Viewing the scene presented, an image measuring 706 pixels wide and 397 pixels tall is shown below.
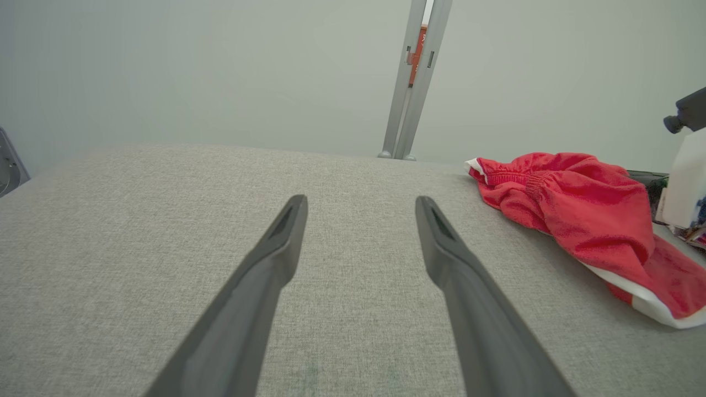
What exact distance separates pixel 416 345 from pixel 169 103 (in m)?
0.738

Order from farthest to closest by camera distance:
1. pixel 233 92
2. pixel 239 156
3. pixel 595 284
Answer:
pixel 233 92 > pixel 239 156 > pixel 595 284

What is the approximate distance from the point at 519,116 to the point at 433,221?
2.561 ft

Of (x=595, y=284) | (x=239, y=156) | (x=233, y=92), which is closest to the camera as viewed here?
(x=595, y=284)

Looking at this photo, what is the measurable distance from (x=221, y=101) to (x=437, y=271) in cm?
70.2

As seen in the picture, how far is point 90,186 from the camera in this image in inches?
11.26

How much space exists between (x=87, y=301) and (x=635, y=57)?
3.613 ft

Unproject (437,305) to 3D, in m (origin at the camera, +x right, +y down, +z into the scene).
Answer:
(0.066, 0.090, 0.207)

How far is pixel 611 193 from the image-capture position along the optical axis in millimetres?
243

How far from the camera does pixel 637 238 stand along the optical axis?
0.215 m

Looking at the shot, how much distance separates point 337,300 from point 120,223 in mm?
214

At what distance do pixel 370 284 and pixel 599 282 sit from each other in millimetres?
222

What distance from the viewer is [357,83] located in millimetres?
648

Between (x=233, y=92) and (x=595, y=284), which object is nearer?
(x=595, y=284)

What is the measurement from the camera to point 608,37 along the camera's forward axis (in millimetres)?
613

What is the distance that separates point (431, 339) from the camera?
18.6 centimetres

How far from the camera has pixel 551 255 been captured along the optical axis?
269 mm

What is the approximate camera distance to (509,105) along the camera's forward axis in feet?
2.281

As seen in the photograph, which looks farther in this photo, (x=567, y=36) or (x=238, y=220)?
(x=567, y=36)

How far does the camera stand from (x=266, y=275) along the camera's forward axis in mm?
72

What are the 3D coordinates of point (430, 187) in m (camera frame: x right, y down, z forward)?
(0.103, -0.004, 0.357)

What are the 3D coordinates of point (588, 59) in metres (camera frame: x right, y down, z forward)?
(0.586, -0.325, 0.641)

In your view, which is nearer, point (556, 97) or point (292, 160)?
point (292, 160)
